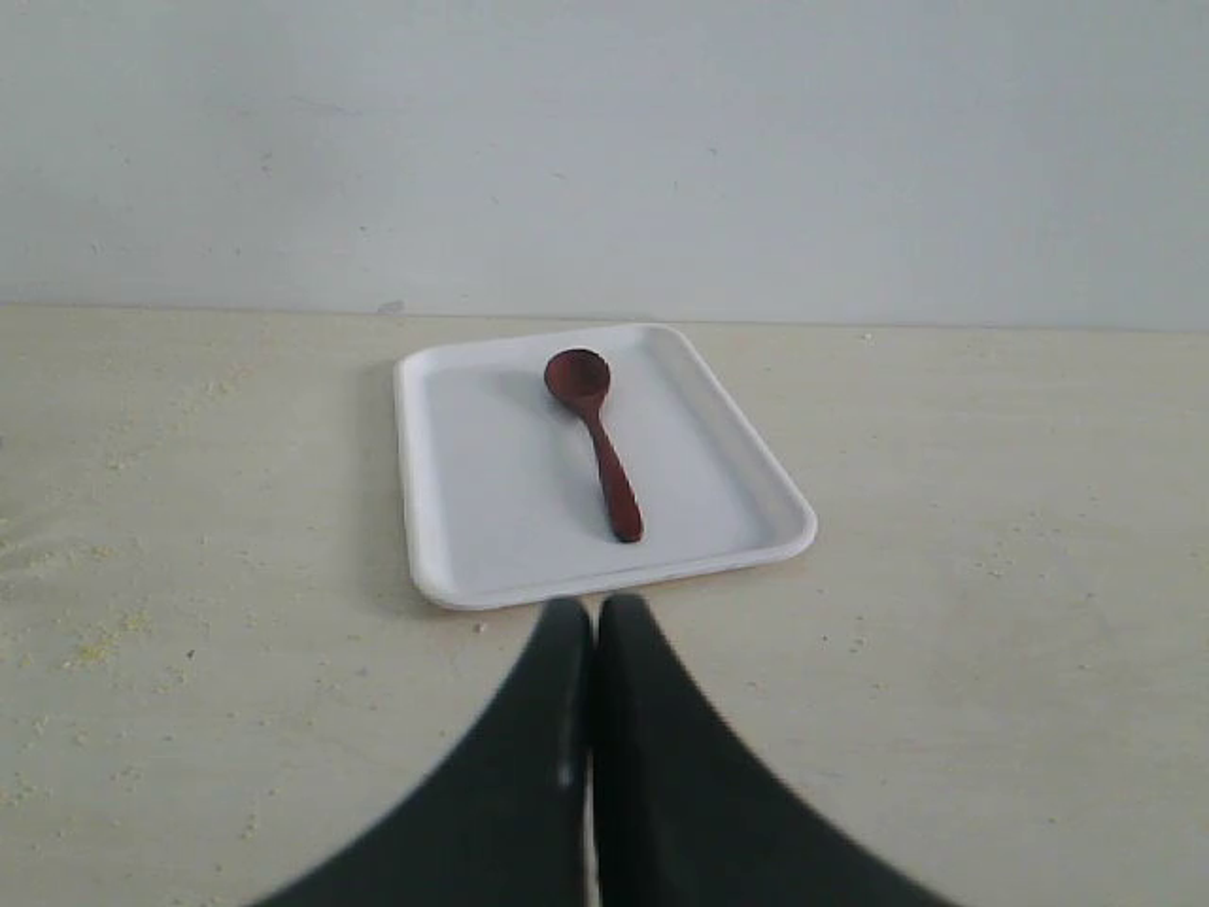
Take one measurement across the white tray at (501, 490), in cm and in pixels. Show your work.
Real size ≈ 19.6 cm
Edge pixels: (405, 485), (759, 439)
Size in pixels = √((759 − 405)² + (485 − 439)²) = 357 px
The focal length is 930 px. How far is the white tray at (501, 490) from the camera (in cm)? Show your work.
Distance from the camera = focal length × real size / size in pixels = 930 × 19.6 / 357 = 51.1 cm
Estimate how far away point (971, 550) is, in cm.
45.0
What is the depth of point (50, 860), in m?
0.32
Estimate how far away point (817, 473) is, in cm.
50.9
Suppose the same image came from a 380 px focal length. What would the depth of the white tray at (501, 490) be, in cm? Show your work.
Distance from the camera = focal length × real size / size in pixels = 380 × 19.6 / 357 = 20.9 cm
